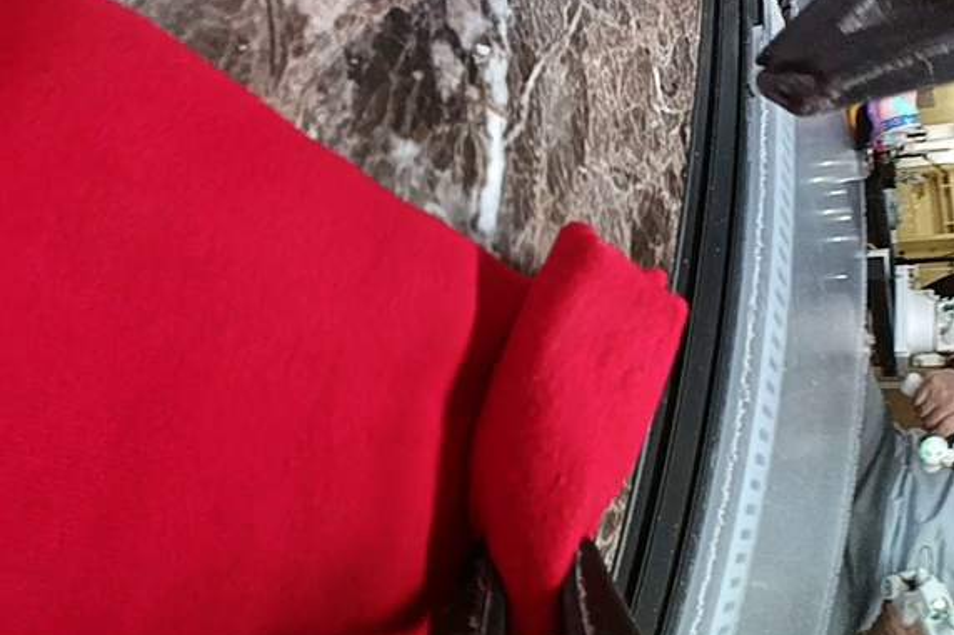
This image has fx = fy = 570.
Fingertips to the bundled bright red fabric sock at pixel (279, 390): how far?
roughly 55 mm
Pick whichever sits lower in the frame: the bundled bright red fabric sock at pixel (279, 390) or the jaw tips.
the jaw tips
